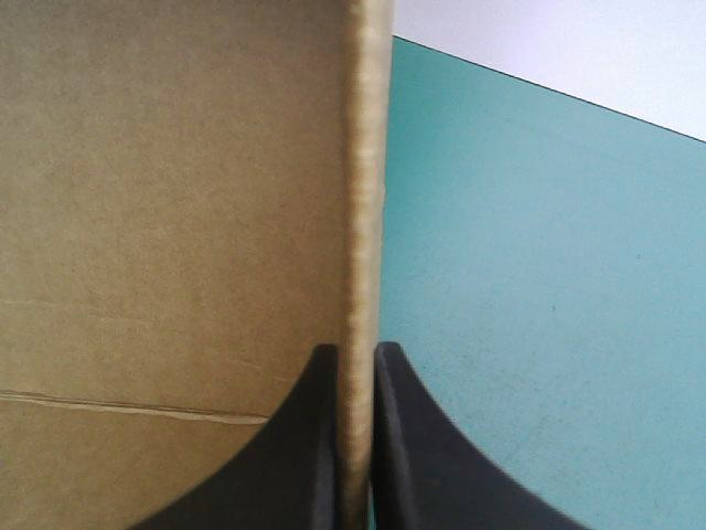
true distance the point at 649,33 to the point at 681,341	11.7 in
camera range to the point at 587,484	15.4 in
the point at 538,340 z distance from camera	17.2 in
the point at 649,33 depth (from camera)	20.9 in
